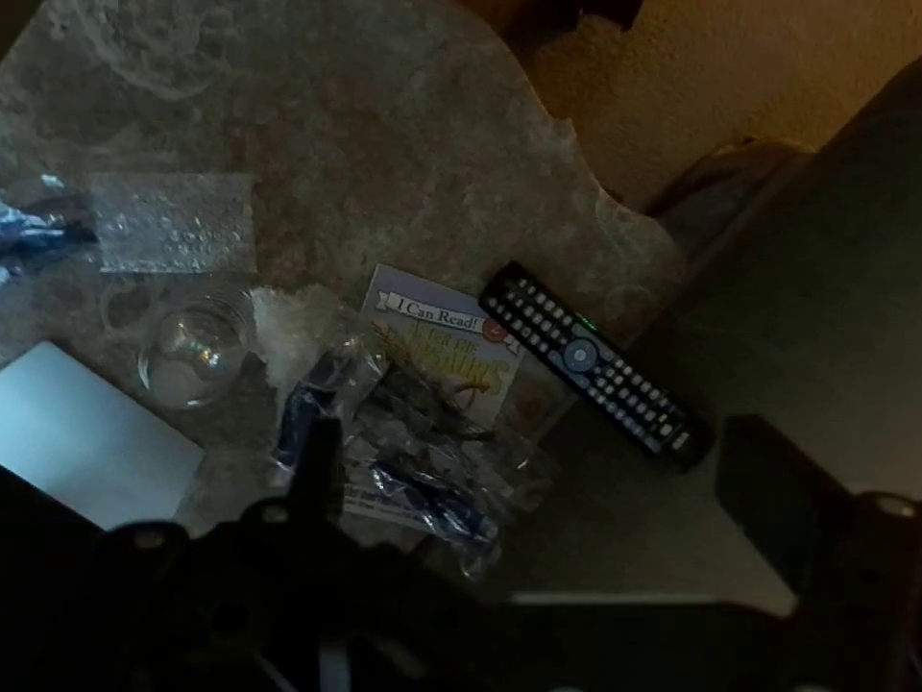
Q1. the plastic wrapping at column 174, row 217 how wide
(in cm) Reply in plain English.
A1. The width across the plastic wrapping at column 174, row 217 works out to 8.1 cm.

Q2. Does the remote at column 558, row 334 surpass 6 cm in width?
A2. no

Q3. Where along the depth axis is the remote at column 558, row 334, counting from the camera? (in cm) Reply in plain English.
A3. The distance between the lens and the remote at column 558, row 334 is 56.3 cm.

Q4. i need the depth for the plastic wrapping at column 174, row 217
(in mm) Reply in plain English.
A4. The depth of the plastic wrapping at column 174, row 217 is 584 mm.

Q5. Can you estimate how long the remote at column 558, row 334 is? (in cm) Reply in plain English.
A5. The span of the remote at column 558, row 334 along its longest direction is 21.3 cm.

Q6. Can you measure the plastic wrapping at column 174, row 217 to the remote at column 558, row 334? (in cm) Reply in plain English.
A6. The segment joining the plastic wrapping at column 174, row 217 and the remote at column 558, row 334 has a length of 33.0 cm.

